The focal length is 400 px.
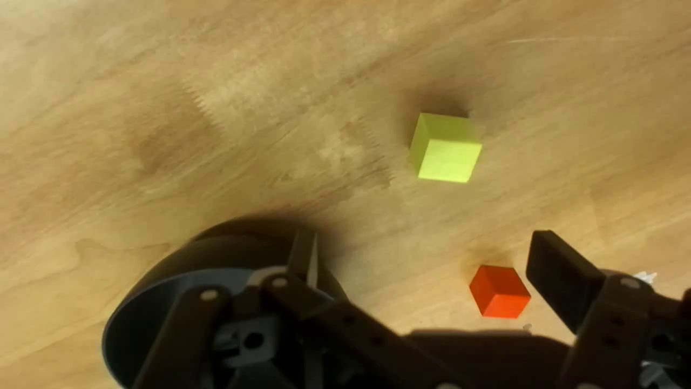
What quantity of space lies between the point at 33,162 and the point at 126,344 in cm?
13.5

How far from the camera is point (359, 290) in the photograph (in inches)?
13.50

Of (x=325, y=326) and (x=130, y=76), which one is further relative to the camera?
(x=130, y=76)

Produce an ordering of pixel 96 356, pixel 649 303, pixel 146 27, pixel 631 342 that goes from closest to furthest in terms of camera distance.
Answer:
pixel 631 342 → pixel 649 303 → pixel 146 27 → pixel 96 356

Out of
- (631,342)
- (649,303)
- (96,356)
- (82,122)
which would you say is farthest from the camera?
(96,356)

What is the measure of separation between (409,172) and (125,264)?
8.83 inches

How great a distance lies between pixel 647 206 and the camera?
12.65 inches

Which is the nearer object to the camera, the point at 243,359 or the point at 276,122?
the point at 243,359

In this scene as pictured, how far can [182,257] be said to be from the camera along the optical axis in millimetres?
249

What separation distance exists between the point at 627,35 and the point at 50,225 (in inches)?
15.60

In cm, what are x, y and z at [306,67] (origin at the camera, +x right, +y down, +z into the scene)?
(-2.4, -7.6, 23.3)

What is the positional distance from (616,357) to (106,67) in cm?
26.0

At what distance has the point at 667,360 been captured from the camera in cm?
11.5

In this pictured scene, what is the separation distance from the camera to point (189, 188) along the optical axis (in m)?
0.27

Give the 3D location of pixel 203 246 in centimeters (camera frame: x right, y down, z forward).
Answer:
(-9.4, 3.2, 25.9)

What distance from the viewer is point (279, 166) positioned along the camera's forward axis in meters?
0.27

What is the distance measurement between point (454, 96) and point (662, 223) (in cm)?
23.0

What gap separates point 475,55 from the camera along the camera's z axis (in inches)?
9.42

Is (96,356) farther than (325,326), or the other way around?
(96,356)

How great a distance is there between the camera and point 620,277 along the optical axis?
118 millimetres

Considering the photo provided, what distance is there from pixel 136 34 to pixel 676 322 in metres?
0.26

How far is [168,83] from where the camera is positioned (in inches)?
9.08

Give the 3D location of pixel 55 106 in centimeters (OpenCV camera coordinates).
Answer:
(-17.1, -5.3, 23.2)
